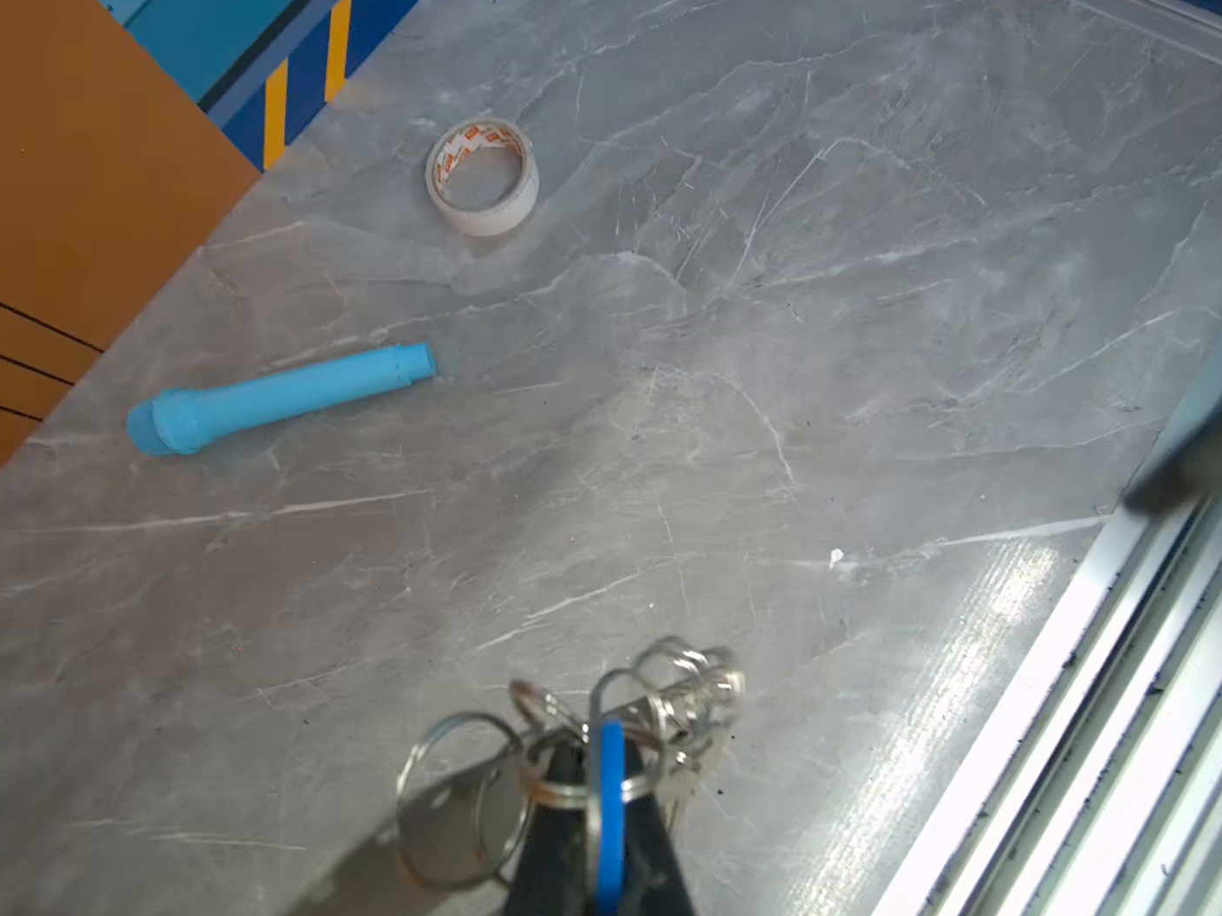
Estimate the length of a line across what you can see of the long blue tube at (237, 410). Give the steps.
Real span ≈ 23.3 cm
Edges: (129, 432), (435, 372)
Span in pixels = √((435 − 129)² + (432 − 372)²) = 312 px
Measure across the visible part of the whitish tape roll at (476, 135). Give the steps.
Real span ≈ 10.3 cm
Edges: (465, 122), (499, 233)
Span in pixels = √((499 − 465)² + (233 − 122)²) = 116 px
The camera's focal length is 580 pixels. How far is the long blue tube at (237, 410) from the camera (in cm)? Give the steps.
Depth = focal length × real span ÷ span in pixels = 580 × 23.3 ÷ 312 = 43.3 cm
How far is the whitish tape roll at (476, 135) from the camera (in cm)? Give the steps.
Depth = focal length × real span ÷ span in pixels = 580 × 10.3 ÷ 116 = 51.5 cm
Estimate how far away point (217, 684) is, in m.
0.428
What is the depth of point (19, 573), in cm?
47.2
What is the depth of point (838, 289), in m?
0.439
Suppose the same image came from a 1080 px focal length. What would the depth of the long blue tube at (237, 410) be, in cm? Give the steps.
Depth = focal length × real span ÷ span in pixels = 1080 × 23.3 ÷ 312 = 80.7 cm
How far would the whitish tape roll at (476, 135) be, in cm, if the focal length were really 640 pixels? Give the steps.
Depth = focal length × real span ÷ span in pixels = 640 × 10.3 ÷ 116 = 56.8 cm
